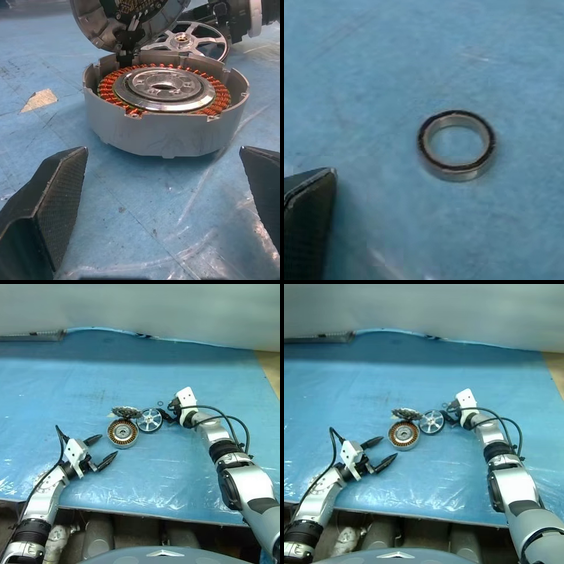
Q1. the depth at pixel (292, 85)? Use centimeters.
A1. 13.5

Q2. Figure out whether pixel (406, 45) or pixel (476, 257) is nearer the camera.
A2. pixel (476, 257)

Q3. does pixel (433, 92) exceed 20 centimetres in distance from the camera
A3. No.

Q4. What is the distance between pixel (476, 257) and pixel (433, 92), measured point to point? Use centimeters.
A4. 5.3

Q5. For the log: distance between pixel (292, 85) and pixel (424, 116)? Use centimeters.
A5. 4.1

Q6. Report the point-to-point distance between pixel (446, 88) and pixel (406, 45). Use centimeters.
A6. 2.4

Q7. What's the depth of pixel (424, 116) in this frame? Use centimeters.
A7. 12.7

